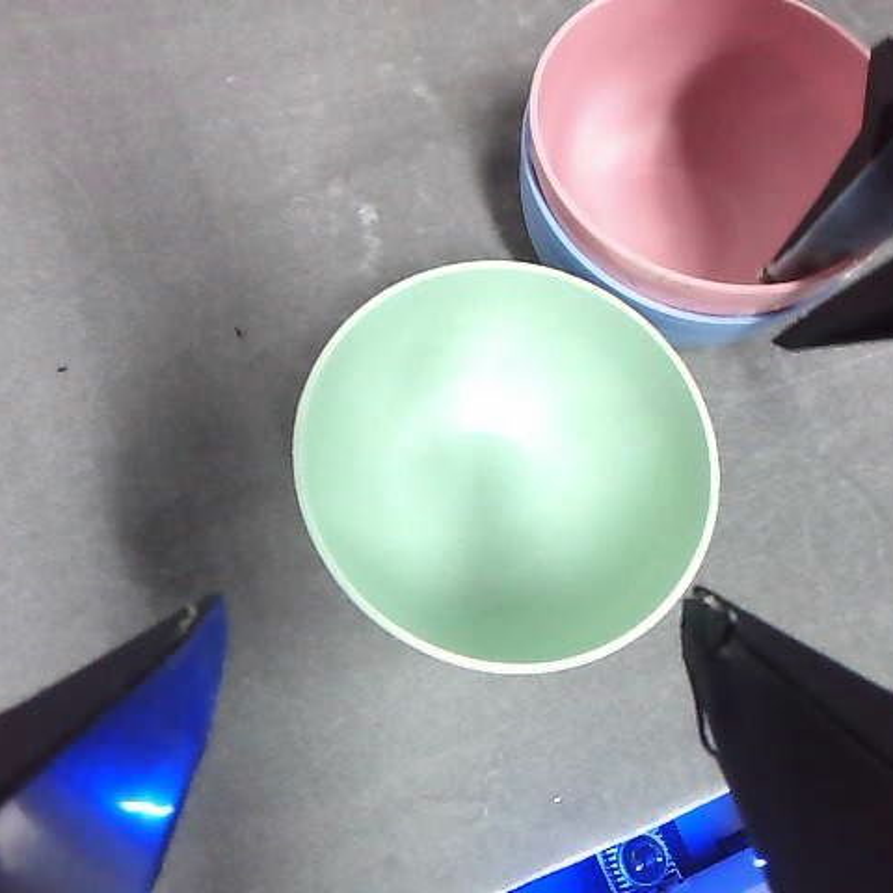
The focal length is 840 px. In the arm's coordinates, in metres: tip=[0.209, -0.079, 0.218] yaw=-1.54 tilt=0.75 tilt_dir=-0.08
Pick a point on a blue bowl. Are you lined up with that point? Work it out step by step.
Blue bowl: at (724, 332)
Going straight down, the gripper lands at: (400, 723)
Gap right in the image ≈ 0.123 m
Gap up in the image ≈ 0.145 m
Image right, in the arm's axes = (cos(yaw), sin(yaw)) = (cos(-1.54), sin(-1.54)) = (0.031, -1.000)
Image up, in the arm's axes = (-sin(yaw), cos(yaw)) = (1.000, 0.031)
Move = gap right × image right + gap up × image up = 0.123 × (0.031, -1.000) + 0.145 × (1.000, 0.031) = (0.149, -0.119) m
New position = tip + move = (0.209, -0.079) + (0.149, -0.119) = (0.358, -0.198) m
Distance to move = √(0.149² + (-0.119)²) = 0.191 m
Lined up (within 0.02 m)? 0.191 ≥ 0.02, so no
